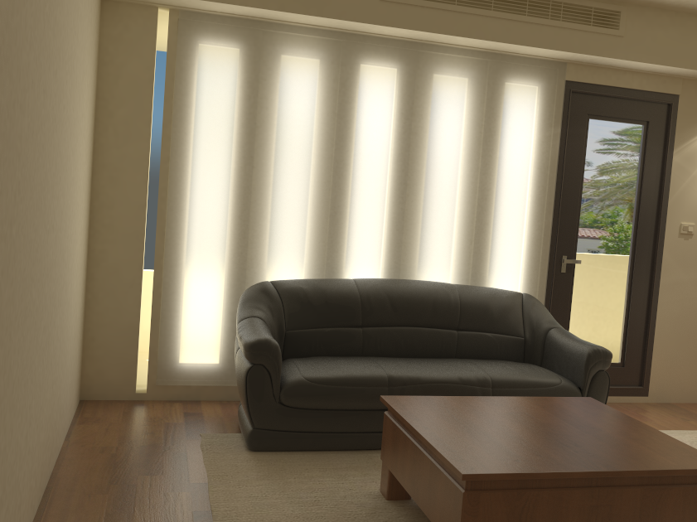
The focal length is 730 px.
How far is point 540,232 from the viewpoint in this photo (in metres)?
5.54

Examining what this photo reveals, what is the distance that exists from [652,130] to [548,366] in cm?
217

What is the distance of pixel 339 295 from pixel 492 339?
112cm

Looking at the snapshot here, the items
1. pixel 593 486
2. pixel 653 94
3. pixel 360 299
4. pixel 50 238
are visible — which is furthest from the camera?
pixel 653 94

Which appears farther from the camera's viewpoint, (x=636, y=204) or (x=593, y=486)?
(x=636, y=204)

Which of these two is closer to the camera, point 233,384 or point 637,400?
point 233,384

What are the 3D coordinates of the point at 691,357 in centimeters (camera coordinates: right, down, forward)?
(280, 79, 600)

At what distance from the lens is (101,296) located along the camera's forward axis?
15.8 ft

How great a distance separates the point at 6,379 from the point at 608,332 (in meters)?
4.73

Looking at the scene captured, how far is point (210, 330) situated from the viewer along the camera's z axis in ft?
16.4

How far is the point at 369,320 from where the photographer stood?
4826mm

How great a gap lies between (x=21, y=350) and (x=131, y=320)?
2.33 meters

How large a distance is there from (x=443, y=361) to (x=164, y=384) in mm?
1875

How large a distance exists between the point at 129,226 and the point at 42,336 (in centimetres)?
186

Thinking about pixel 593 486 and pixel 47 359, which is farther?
pixel 47 359

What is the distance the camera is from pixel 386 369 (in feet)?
14.3

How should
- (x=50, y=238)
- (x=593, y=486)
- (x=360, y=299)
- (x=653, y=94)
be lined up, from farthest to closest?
(x=653, y=94) > (x=360, y=299) > (x=50, y=238) > (x=593, y=486)

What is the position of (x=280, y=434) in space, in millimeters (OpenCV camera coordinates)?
(-380, 971, 4132)

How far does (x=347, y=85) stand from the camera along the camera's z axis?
507 cm

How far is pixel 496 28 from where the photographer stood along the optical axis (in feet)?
16.4

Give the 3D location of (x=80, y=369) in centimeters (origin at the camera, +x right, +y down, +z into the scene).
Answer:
(-174, 70, 479)

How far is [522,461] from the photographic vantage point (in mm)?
2853

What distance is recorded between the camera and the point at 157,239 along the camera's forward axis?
488 cm
